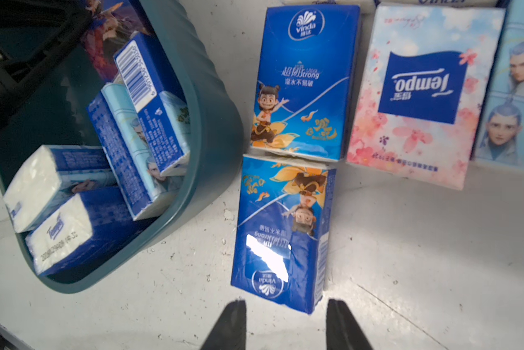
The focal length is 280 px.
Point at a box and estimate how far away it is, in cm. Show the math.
Pixel: (286, 187)
Edges: (275, 301), (290, 158)
Apparent size = √((290 - 275)² + (301 - 158)²) = 144 px
Real size ≈ 7.4 cm
Depth = focal length × real size / apparent size = 280 × 7.4 / 144 = 14.4 cm
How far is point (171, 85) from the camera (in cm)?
15.3
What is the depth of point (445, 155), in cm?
12.2
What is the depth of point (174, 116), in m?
0.145
